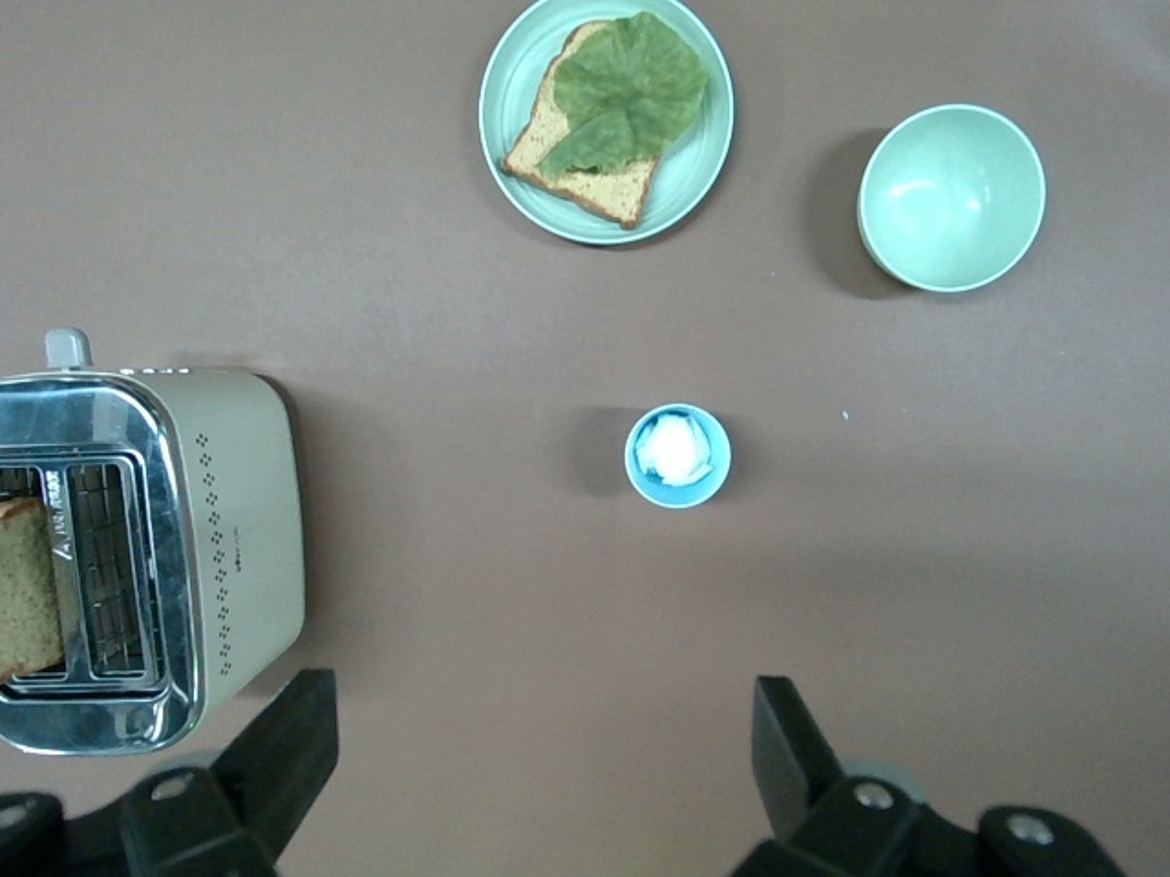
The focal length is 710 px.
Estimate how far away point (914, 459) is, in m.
0.600
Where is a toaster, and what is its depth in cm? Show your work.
Location: (159, 470)
Edges: (152, 369), (152, 750)
Size in pixels = 750 - 369 = 381 px
True size ≈ 25.7 cm
Depth = focal length × true size / size in pixels = 710 × 25.7 / 381 = 47.9 cm
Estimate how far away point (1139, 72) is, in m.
0.560
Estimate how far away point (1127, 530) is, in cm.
60.0
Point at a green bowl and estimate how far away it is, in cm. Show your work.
Location: (953, 183)
Edges: (951, 105), (951, 291)
Size in pixels = 291 - 105 = 186 px
True size ≈ 13.8 cm
Depth = focal length × true size / size in pixels = 710 × 13.8 / 186 = 52.7 cm
